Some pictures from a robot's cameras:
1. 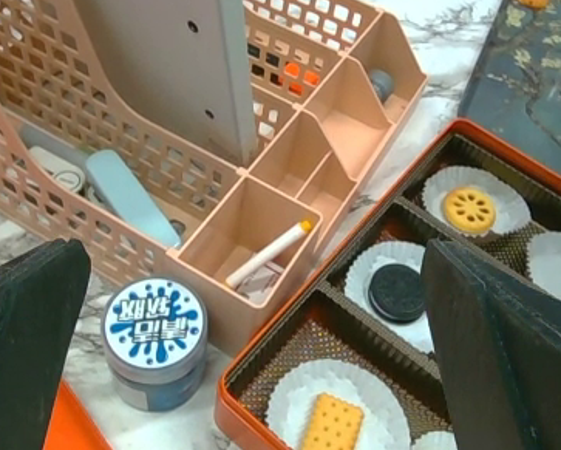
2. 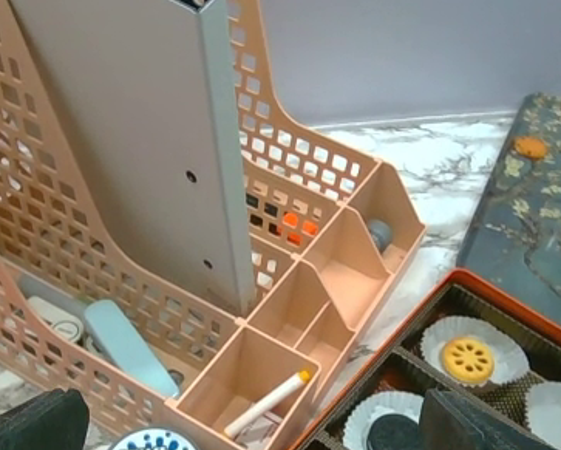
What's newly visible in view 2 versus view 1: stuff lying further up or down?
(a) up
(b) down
(a) up
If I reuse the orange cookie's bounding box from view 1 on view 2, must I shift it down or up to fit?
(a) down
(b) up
(a) down
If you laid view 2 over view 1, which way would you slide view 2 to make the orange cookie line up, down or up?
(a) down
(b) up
(b) up
